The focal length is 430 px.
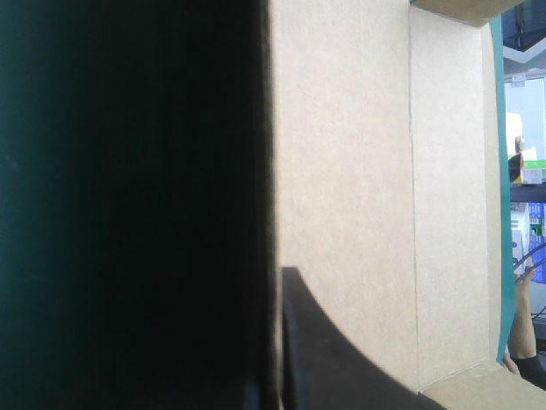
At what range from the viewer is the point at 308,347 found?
0.080 meters

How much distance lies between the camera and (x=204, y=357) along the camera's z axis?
7.8 cm

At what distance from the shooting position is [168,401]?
64mm

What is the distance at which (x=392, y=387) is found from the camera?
67 millimetres

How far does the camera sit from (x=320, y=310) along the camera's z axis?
0.307 ft

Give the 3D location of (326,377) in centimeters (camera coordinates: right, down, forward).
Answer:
(0.8, 2.7, 7.0)

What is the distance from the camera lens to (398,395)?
6.4cm

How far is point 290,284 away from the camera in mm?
105

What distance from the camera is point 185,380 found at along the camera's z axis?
0.070 metres

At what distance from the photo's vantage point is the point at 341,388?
6.6 centimetres
